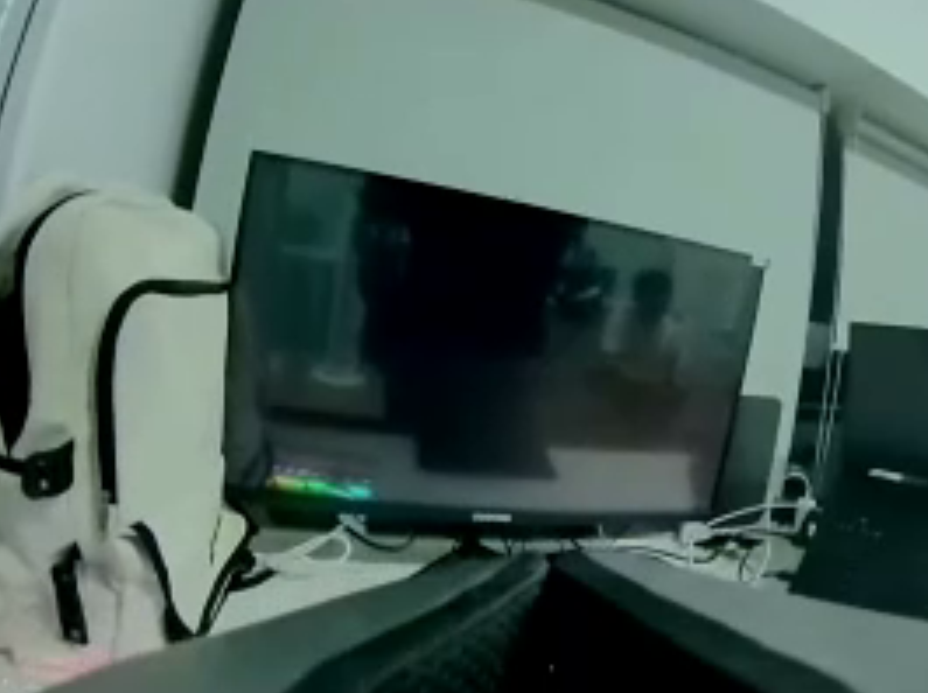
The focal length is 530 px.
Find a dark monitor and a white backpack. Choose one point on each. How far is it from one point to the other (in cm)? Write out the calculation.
Dark monitor: pixel (449, 358), depth ≈ 55.9 cm
White backpack: pixel (106, 540), depth ≈ 30.5 cm
Gap in the image plane ≈ 25.0 cm
Depth gap = 55.9 - 30.5 = 25.4 cm
Distance = √(gap in the image plane² + depth gap²) = √(25.0² + 25.4²) = 35.6 cm
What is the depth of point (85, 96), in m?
0.470
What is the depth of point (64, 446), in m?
0.288
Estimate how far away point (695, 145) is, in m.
1.071
